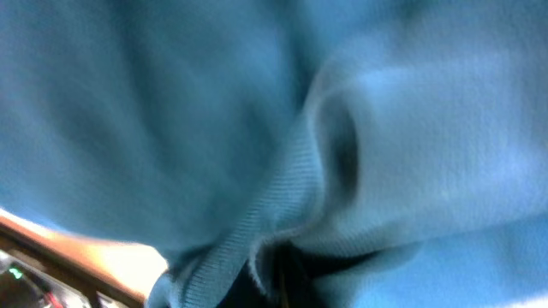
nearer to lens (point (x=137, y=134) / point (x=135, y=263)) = point (x=137, y=134)
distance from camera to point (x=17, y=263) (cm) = 31.7
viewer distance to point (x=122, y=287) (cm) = 31.3
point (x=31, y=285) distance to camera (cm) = 31.3
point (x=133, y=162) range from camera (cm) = 12.7
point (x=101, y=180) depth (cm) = 13.1
